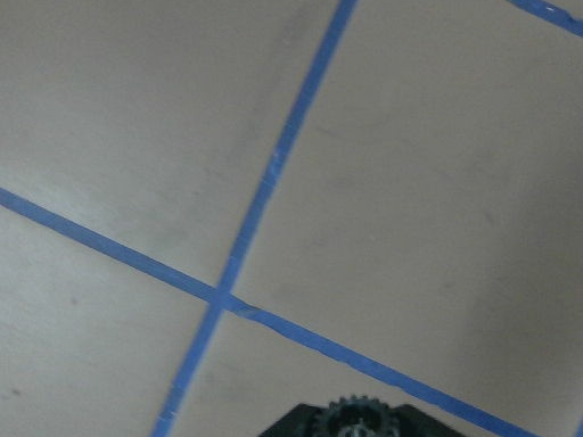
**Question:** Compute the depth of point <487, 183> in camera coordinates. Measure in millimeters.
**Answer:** Around 314mm

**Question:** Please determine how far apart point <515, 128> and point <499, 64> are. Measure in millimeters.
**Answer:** Around 39mm

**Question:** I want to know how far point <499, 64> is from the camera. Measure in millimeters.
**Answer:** Around 311mm

